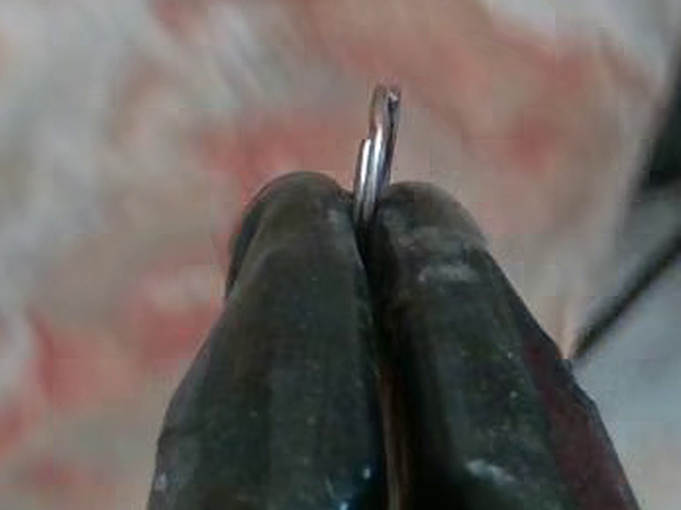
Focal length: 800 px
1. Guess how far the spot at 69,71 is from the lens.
16 centimetres
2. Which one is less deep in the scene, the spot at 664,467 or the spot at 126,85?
the spot at 126,85
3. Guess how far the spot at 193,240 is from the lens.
21 centimetres
